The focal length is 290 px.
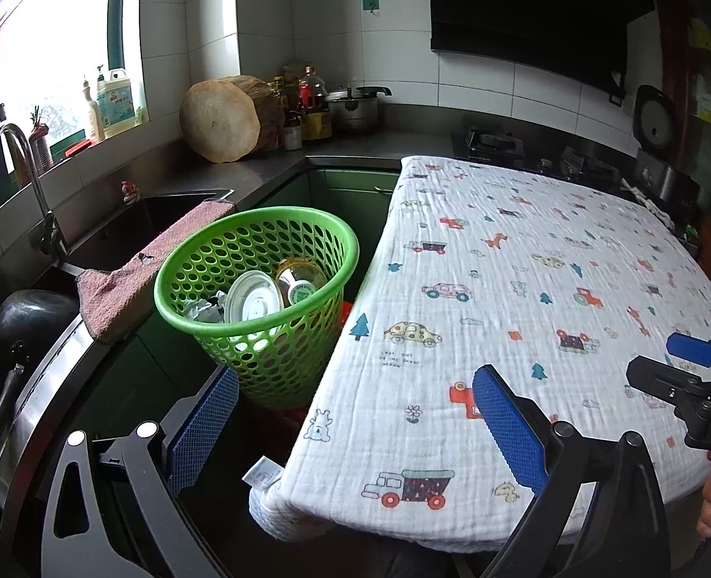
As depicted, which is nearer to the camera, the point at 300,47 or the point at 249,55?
the point at 249,55

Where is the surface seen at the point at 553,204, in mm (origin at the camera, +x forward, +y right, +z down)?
(487, 410, -173)

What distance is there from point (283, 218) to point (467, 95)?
1.059m

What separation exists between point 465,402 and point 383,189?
73.2cm

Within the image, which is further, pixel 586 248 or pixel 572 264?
pixel 586 248

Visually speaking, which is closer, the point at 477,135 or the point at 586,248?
the point at 586,248

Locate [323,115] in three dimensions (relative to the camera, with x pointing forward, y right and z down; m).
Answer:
(0.892, -0.111, -0.604)

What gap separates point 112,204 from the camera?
2.044 feet

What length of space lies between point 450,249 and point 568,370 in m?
0.211

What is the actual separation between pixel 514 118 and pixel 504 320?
3.834 feet

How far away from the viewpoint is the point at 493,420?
90mm

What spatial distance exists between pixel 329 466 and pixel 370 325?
0.440ft

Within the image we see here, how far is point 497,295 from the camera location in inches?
11.58

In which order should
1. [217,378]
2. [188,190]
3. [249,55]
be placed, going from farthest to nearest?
[249,55] > [188,190] > [217,378]

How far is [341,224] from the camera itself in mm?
394

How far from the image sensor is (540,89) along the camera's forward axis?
2.748ft

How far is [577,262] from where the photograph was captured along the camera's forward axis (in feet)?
1.100

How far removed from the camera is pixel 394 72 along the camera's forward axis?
99.4cm

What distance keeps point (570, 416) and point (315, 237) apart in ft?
1.329

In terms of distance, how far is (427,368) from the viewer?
0.230 meters

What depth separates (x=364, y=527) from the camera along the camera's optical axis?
141 mm

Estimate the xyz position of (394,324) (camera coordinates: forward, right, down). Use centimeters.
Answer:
(26.8, 3.6, 3.3)

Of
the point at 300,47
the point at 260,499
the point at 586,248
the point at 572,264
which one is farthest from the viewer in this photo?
the point at 300,47
